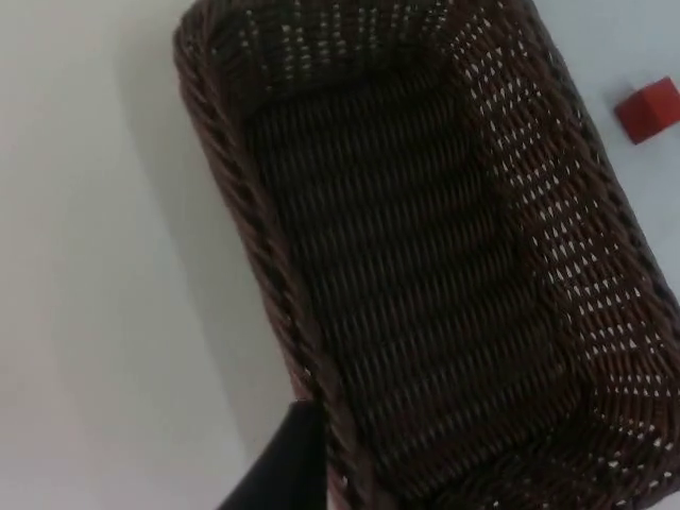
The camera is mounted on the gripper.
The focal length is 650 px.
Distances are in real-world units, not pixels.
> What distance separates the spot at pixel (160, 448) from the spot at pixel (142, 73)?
~200 mm.
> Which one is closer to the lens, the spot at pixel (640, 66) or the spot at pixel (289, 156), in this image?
The spot at pixel (289, 156).
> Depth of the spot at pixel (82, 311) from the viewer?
~319 mm.
